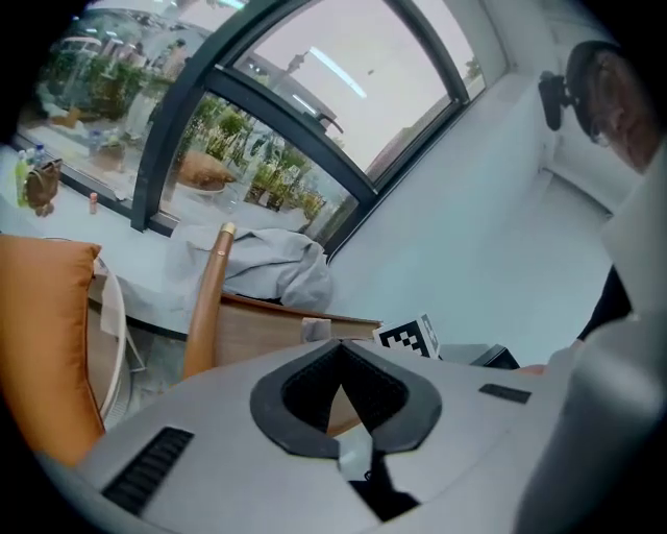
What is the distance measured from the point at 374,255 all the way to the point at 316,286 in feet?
0.944

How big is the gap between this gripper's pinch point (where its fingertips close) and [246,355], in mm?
243

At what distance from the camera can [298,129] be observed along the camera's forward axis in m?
0.460

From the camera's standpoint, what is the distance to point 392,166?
671mm

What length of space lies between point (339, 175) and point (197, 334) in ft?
2.300

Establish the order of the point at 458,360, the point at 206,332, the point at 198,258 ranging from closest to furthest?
1. the point at 206,332
2. the point at 198,258
3. the point at 458,360

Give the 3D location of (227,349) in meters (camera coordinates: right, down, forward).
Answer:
(-0.189, 0.150, 0.223)

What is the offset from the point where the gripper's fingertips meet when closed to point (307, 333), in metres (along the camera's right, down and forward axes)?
(-0.057, 0.067, 0.148)

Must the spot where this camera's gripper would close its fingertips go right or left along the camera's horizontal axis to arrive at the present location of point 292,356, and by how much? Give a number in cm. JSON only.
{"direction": "left", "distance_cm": 3.3}

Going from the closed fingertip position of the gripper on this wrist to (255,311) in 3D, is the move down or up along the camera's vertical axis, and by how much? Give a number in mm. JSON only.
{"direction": "down", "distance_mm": 50}

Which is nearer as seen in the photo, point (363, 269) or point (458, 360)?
point (363, 269)

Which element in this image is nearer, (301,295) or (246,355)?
(246,355)

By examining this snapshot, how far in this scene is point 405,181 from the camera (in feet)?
2.209

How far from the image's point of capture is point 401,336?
0.175 m

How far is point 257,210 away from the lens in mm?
822

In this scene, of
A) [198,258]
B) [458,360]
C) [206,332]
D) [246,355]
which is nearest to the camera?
[206,332]

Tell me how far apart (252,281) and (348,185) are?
1.882 feet

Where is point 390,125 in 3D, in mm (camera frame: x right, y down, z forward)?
(245, -631, 558)

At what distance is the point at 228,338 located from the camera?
237mm

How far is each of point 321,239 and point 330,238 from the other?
0.288 ft

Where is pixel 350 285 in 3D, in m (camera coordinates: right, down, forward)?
(0.066, 0.097, 0.722)

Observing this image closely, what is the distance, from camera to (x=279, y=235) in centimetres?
69.2

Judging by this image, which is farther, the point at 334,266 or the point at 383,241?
the point at 334,266

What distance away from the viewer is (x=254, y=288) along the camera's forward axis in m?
0.531

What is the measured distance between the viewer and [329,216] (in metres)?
0.970

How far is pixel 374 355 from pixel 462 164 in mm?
828

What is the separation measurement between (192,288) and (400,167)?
999 millimetres
